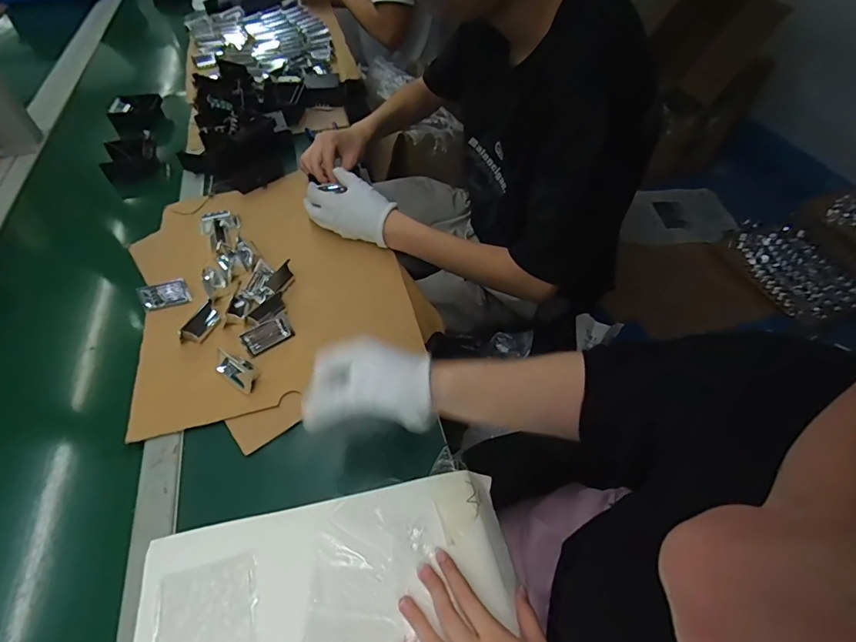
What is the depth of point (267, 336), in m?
0.576
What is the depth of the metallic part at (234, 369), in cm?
55.1
